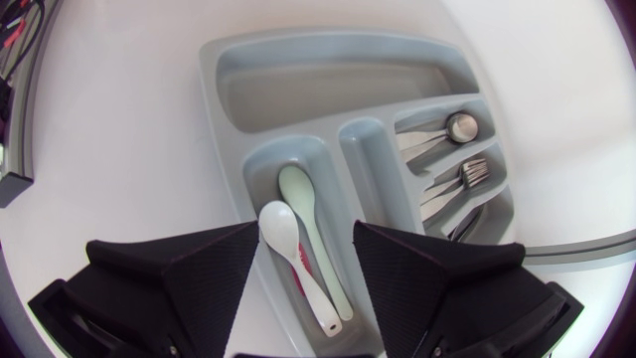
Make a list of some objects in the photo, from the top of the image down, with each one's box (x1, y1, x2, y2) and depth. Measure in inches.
gray cutlery tray: [200, 28, 513, 356]; 8.0 in
metal spoon: [397, 112, 478, 162]; 10.2 in
metal fork: [420, 160, 490, 221]; 10.4 in
light green spoon: [278, 166, 354, 321]; 6.4 in
white plastic spoon: [258, 201, 342, 337]; 6.2 in

